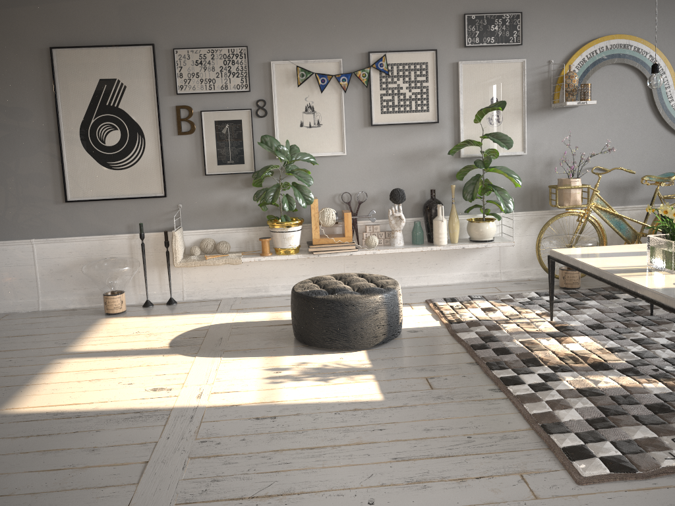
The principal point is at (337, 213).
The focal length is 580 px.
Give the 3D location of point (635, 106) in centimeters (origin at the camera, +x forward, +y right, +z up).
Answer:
(507, 258, 93)

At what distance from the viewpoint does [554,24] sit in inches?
194

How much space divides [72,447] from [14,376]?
1127 mm

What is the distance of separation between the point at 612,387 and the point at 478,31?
3122 mm

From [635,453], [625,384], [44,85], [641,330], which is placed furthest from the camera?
[44,85]

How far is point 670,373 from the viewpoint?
296 cm

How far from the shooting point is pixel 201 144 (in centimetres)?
482

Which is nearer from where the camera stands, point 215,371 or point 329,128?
point 215,371

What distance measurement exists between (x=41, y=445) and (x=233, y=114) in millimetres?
2910

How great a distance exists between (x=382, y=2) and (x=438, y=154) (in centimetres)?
134

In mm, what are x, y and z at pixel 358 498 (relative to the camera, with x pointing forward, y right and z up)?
(2076, 76, -1016)

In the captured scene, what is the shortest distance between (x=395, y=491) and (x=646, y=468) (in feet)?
3.02

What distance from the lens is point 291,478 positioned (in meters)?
2.22

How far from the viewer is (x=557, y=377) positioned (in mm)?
2973

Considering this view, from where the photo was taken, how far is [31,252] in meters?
4.80

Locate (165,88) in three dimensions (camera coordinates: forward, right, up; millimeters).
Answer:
(4742, -1401, 1013)

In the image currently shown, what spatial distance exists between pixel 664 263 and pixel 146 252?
378 cm

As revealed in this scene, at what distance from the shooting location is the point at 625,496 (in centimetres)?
202

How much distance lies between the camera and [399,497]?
81.6 inches

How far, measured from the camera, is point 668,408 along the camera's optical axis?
2.59 m

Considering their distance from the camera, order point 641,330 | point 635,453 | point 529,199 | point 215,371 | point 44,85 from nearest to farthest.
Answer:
point 635,453 < point 215,371 < point 641,330 < point 44,85 < point 529,199

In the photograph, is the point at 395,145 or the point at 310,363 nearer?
the point at 310,363
